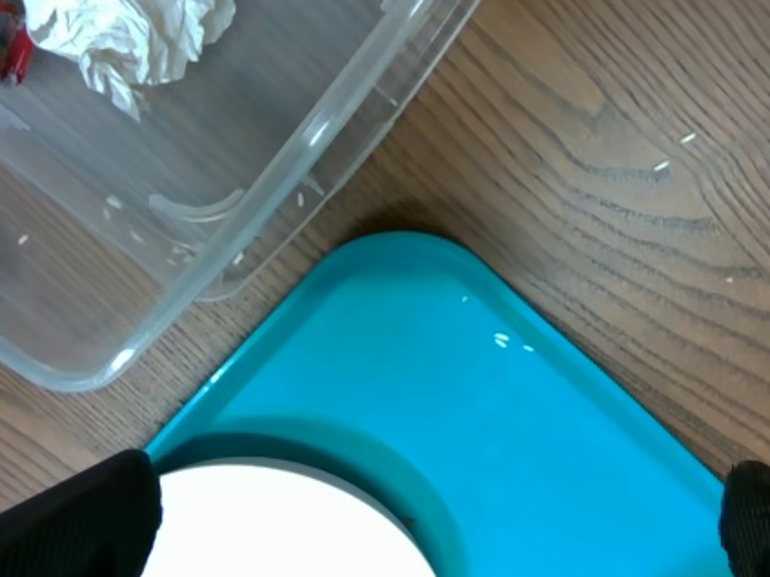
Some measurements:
To be level with the white tissue, the gripper must still advance 13.7 cm.
Relative to the end effector, the white tissue falls on the left.
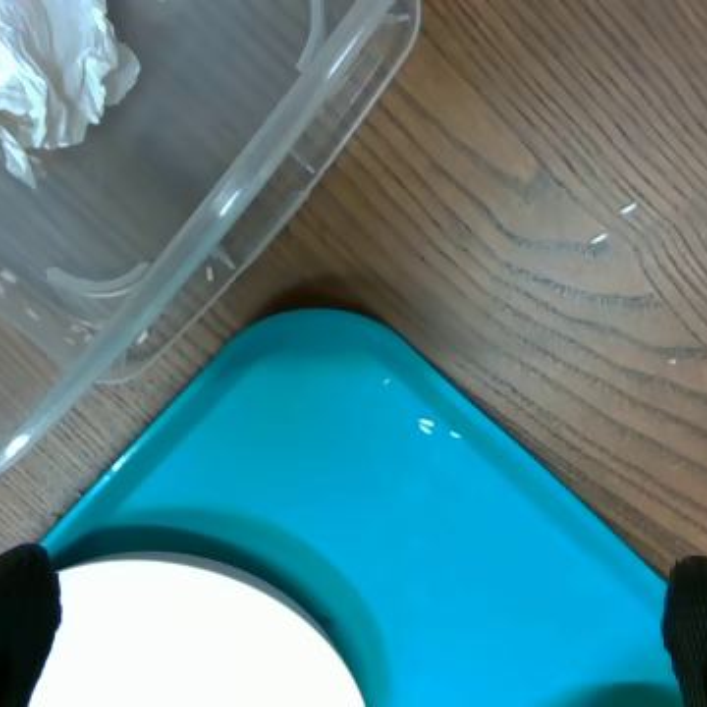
To be level with the white tissue, the gripper must still advance 13.7 cm.
Relative to the end effector, the white tissue falls on the left.
